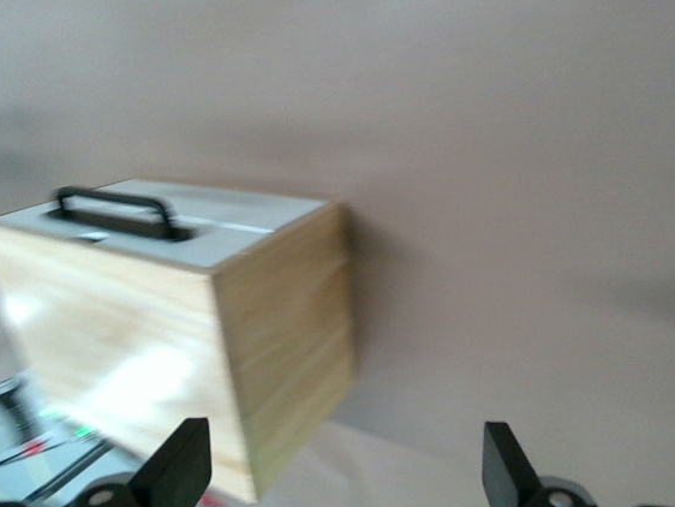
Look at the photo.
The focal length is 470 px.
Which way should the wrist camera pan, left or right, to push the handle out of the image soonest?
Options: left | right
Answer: right
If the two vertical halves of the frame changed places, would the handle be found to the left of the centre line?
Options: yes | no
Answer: no
